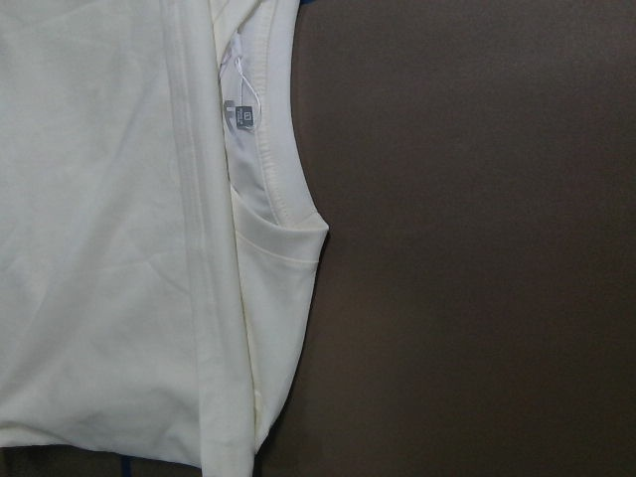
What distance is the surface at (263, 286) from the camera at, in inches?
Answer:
around 12.1 inches
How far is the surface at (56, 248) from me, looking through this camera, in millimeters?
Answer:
around 376 millimeters
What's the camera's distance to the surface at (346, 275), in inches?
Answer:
around 11.3 inches
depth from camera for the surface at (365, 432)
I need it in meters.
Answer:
around 0.282 meters
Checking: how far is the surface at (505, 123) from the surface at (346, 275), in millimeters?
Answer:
around 127 millimeters
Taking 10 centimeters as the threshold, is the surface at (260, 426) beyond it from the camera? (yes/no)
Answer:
yes
